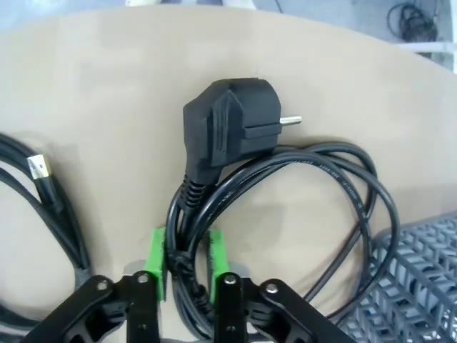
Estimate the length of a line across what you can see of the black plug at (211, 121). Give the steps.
Actual size ≈ 3.3 cm
Edge pixels: (195, 98), (240, 159)
Size in pixels = √((240 − 195)² + (159 − 98)²) = 76 px
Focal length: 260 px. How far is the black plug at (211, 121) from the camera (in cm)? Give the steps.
Depth = focal length × actual size / size in pixels = 260 × 3.3 / 76 = 11.3 cm
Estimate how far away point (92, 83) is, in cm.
11.4
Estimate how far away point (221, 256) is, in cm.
12.0
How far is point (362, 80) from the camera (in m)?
0.14
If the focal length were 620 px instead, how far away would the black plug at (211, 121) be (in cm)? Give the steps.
Depth = focal length × actual size / size in pixels = 620 × 3.3 / 76 = 26.9 cm
